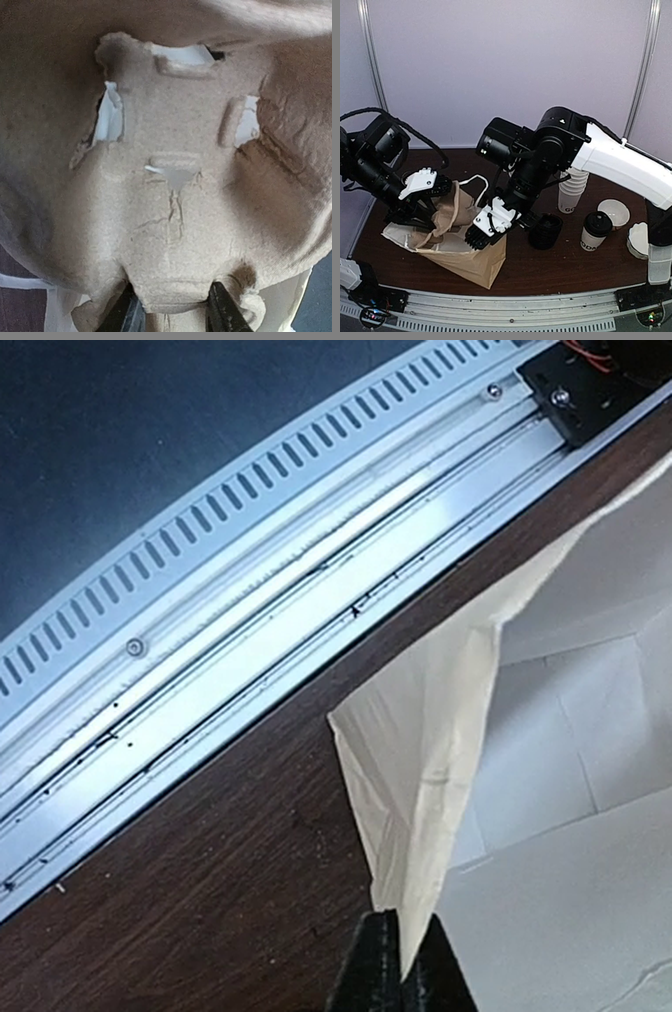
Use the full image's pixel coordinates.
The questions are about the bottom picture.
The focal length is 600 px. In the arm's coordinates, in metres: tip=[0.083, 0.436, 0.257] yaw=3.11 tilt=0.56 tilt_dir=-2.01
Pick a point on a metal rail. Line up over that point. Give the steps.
Metal rail: at (225, 582)
Spot straight below the gripper: (294, 761)
Gap right in the image ≈ -0.039 m
Gap up in the image ≈ 0.101 m
Image right, in the arm's axes = (cos(yaw), sin(yaw)) = (cos(3.11), sin(3.11)) = (-1.000, 0.032)
Image up, in the arm's axes = (-sin(yaw), cos(yaw)) = (-0.032, -1.000)
Move = gap right × image right + gap up × image up = -0.039 × (-1.000, 0.032) + 0.101 × (-0.032, -1.000) = (0.036, -0.102) m
Target = tip + move = (0.083, 0.436) + (0.036, -0.102) = (0.119, 0.334) m
Length of the move = √(0.036² + (-0.102)²) = 0.108 m
Already lined up (within 0.02 m)? 0.108 ≥ 0.02, so no
